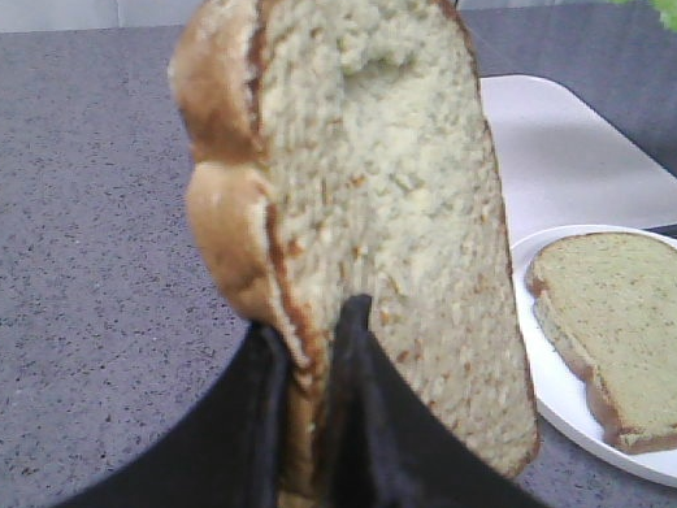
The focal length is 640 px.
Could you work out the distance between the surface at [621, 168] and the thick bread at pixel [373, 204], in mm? 442
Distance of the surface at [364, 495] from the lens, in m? 0.082
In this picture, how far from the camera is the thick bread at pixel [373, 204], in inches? 5.1
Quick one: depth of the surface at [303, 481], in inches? 4.4
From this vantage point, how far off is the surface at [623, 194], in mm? 485
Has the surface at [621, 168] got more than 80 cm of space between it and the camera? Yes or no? No.
